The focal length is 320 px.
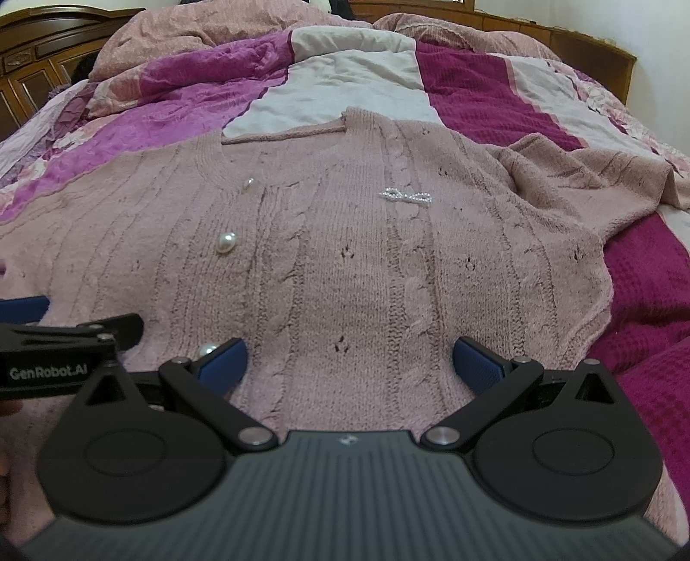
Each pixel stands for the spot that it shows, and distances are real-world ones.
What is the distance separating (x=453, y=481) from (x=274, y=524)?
30 millimetres

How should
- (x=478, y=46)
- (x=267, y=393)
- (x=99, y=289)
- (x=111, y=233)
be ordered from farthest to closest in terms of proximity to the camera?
1. (x=478, y=46)
2. (x=111, y=233)
3. (x=99, y=289)
4. (x=267, y=393)

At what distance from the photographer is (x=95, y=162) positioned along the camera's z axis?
0.33 m

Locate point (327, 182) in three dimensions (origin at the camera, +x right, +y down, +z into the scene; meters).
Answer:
(-0.016, -0.061, 0.228)

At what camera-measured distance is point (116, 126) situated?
1.636 feet

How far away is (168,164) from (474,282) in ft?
1.01

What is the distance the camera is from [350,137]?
0.966 feet

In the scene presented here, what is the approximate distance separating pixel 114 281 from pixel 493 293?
8.49 inches

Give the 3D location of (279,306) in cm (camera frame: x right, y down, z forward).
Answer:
(-3.3, 1.8, 14.6)

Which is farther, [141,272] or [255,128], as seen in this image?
[255,128]

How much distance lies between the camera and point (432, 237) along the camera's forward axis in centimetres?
16.8

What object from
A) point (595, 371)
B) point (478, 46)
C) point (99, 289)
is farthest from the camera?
point (478, 46)

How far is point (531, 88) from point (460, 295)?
1.832 ft

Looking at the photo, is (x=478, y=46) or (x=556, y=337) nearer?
(x=556, y=337)

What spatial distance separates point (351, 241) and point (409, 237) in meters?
0.03

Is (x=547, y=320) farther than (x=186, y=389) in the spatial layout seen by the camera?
Yes

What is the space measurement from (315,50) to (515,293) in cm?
67.9

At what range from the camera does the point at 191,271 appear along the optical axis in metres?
0.16

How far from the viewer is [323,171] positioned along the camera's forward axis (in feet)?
0.81

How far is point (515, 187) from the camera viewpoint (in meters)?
0.22

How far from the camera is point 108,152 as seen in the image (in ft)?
1.15

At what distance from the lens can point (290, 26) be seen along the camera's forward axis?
0.74 m

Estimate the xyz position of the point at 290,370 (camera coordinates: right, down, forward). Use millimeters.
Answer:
(-25, 42, 125)
